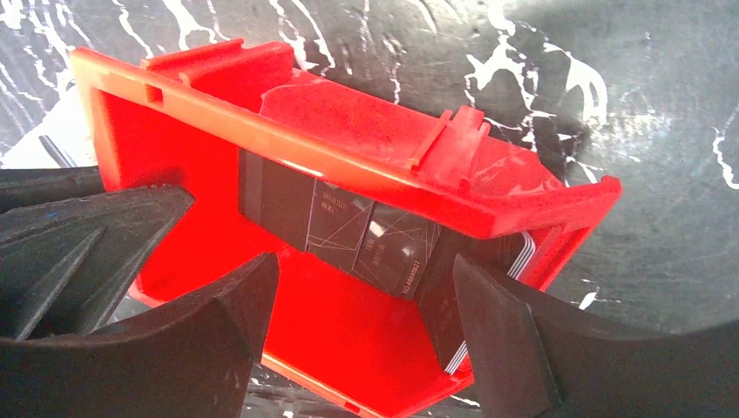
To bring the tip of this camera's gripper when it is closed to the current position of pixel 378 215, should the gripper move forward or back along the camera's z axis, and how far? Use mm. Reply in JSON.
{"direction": "forward", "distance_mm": 40}

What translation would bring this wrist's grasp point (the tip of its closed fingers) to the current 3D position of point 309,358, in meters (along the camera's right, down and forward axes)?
(-0.025, 0.047, 0.021)

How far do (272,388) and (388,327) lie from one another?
0.190 meters

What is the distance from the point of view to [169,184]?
0.546 feet

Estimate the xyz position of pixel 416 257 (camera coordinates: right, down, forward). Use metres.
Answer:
(0.023, 0.023, 0.193)

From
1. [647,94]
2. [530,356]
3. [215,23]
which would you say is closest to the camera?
[530,356]

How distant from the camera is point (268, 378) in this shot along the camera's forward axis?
0.321 metres

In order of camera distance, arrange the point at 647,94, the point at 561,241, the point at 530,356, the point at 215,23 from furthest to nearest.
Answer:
the point at 215,23, the point at 647,94, the point at 561,241, the point at 530,356

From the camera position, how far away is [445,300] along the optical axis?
171mm

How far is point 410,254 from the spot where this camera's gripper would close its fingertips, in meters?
0.049

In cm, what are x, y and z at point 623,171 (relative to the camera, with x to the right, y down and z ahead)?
(10.6, -1.7, 15.6)

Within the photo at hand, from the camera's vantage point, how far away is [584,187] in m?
0.112

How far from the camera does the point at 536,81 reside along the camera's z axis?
153mm

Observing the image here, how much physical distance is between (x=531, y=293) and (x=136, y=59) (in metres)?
0.242

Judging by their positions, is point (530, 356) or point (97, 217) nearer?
point (530, 356)

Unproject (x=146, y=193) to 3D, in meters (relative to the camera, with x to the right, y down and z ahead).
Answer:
(-0.089, -0.008, 0.150)

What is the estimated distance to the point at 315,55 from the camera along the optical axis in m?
0.180

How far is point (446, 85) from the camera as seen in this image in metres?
0.166

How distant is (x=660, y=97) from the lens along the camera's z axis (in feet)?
0.463

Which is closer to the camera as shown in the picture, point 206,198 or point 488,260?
point 488,260

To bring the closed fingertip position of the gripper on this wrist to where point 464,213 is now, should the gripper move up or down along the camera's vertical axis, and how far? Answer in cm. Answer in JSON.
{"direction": "up", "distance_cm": 1.9}

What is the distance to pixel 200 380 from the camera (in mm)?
80

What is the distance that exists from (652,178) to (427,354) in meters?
0.124

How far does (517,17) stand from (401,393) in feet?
0.532

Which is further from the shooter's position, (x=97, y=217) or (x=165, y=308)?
(x=97, y=217)

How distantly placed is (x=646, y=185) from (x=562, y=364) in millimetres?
127

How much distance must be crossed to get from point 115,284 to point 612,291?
22.3cm
